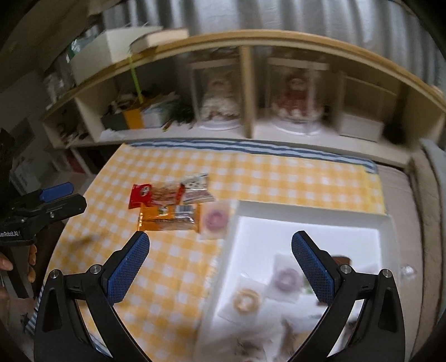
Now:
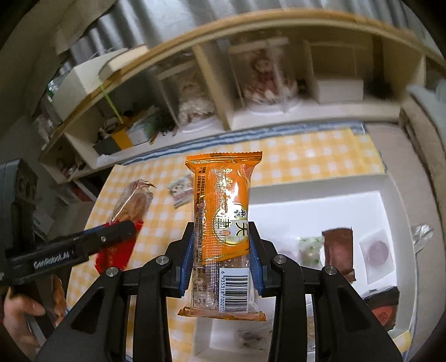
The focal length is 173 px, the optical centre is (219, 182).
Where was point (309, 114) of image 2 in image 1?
[328, 142]
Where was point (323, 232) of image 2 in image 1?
hidden
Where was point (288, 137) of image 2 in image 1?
[307, 161]
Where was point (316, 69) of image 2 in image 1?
[345, 101]
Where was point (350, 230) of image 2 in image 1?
[349, 259]
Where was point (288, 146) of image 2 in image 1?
[307, 169]
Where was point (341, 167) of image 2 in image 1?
[350, 200]
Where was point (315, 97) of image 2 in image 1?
[337, 127]
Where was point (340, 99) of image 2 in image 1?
[358, 135]
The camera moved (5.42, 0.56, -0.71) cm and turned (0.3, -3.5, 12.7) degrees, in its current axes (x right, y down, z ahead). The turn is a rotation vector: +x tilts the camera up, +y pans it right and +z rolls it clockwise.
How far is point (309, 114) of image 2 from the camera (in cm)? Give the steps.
In image 1: (328, 142)
Lens distortion: too large to triangulate
Depth by eye ≈ 38.4 cm
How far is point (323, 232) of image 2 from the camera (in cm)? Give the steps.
In image 1: hidden, so can't triangulate
Depth by eye ≈ 21.7 cm
